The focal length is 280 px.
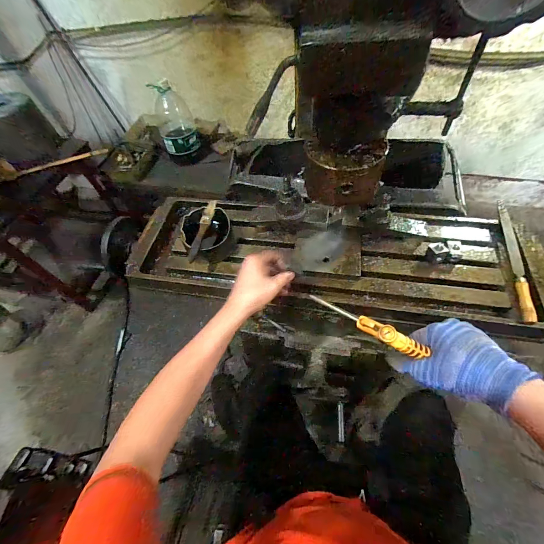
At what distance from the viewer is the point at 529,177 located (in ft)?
5.167

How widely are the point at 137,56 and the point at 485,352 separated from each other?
226.8 centimetres

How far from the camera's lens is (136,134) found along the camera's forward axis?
6.069ft

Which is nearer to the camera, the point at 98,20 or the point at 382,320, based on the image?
the point at 382,320

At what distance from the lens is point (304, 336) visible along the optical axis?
2.184 feet

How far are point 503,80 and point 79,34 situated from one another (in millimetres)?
2119

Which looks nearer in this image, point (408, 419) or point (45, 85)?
point (408, 419)

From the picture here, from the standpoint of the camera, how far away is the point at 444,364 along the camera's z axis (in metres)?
0.296

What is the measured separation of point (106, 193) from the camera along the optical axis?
1.550 metres

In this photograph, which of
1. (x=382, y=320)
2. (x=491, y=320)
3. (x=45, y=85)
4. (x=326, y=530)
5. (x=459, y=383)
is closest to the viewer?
(x=459, y=383)

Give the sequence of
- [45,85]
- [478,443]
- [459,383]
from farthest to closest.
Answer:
[45,85] > [478,443] > [459,383]

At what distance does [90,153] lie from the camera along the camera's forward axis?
1.422 meters

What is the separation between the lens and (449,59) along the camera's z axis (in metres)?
1.205

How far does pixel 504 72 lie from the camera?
122.5 centimetres

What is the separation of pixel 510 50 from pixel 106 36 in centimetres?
200.2

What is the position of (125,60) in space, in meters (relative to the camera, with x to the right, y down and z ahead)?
(-0.888, -1.287, 1.702)

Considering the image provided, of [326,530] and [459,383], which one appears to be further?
[326,530]

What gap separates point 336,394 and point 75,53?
84.14 inches

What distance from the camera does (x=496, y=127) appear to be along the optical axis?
1.416 m

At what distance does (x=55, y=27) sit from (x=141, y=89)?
46.4 centimetres

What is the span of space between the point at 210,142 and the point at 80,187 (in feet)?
2.320

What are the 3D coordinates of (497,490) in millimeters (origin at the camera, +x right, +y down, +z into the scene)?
(888, 861, 1102)

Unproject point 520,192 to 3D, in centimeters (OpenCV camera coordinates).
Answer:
(146.7, -46.9, 165.2)
